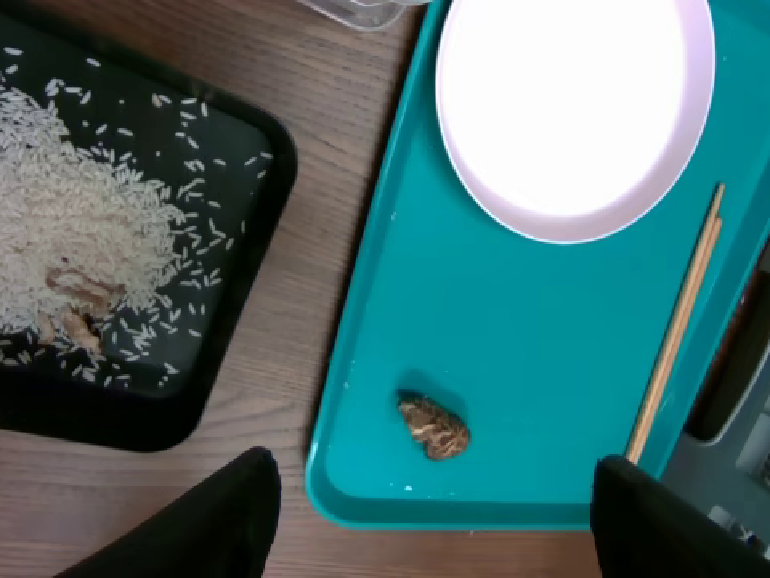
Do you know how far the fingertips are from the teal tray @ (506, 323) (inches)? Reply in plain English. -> The teal tray @ (506, 323) is located 10.7 in from the end effector's fingertips.
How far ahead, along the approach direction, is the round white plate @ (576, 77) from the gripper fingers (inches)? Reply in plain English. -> The remaining forward travel before the fingers are even with the round white plate is 10.7 in.
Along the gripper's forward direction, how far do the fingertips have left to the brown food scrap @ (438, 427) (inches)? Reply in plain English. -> The approach depth from the fingertips to the brown food scrap @ (438, 427) is about 7.6 in.
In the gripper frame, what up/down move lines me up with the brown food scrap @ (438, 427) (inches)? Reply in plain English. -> The up/down move of the end effector in its own frame that lines it up with the brown food scrap @ (438, 427) is 6.2 in down.
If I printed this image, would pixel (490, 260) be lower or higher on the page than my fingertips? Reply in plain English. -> Pixel (490, 260) is higher in the image.
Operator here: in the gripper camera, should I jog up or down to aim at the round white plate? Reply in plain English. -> In the camera picture, the jaws need to travel toward the round white plate by going up.
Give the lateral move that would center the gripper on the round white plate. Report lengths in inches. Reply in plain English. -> Compared with the fingertips, the round white plate sits off to the side by 3.3 in to the right.
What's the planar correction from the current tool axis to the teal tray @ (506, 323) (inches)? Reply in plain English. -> In the gripper frame, pointing the fingers straight at the teal tray @ (506, 323) calls for a shift of 1.9 in to the right and 4.3 in down.
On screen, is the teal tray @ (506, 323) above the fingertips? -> Yes.
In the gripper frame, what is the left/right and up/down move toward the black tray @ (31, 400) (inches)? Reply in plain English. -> The alignment correction needed for the black tray @ (31, 400) in the gripper frame is 8.3 in to the left and 3.8 in down.
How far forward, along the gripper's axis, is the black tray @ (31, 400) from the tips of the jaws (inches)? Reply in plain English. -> In the pointing direction, the distance still to close between the jaws and the black tray @ (31, 400) is 5.7 in.
